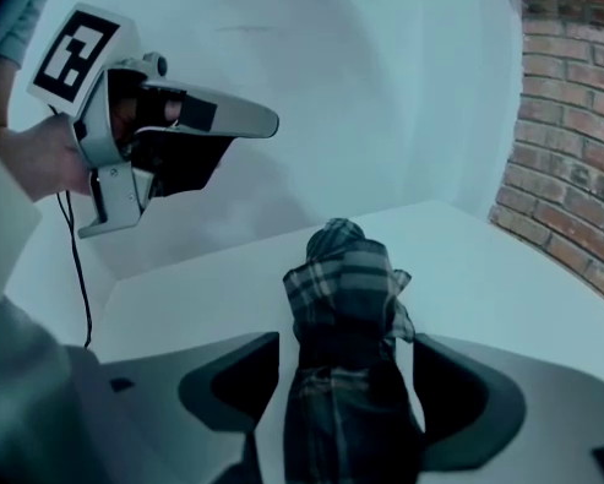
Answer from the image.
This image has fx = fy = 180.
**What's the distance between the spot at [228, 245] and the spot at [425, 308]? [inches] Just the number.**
13.7

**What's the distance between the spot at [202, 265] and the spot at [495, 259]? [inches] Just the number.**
15.7

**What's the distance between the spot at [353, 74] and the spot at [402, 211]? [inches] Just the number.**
11.0

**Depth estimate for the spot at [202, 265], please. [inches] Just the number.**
9.4

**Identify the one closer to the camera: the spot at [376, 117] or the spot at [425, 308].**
spot at [425, 308]

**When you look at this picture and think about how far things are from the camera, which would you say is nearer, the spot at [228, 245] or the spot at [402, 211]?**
spot at [402, 211]

